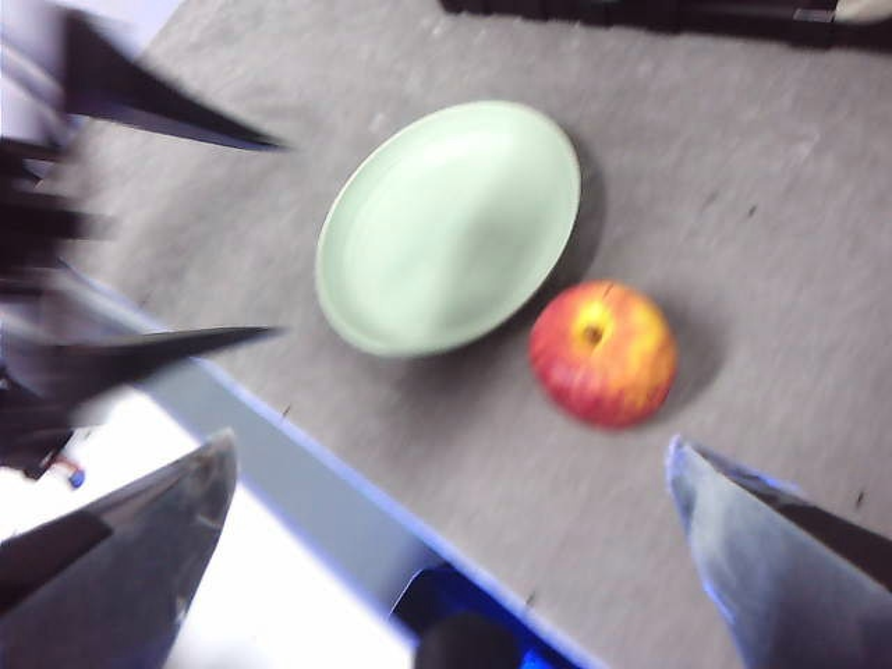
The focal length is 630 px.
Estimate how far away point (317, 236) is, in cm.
52.0
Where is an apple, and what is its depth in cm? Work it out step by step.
Position in the image: (602, 342)
Endpoints: (537, 319), (669, 385)
Size in the image = √((669 − 537)² + (385 − 319)²) = 148 px
Physical size ≈ 7.2 cm
Distance = focal length × physical size / size in the image = 630 × 7.2 / 148 = 30.6 cm
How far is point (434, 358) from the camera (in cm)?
41.9
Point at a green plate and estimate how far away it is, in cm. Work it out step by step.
Position in the image: (448, 229)
Endpoints: (341, 335), (553, 122)
Size in the image = √((553 − 341)² + (335 − 122)²) = 301 px
Physical size ≈ 20.9 cm
Distance = focal length × physical size / size in the image = 630 × 20.9 / 301 = 43.7 cm
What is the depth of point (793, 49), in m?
0.40
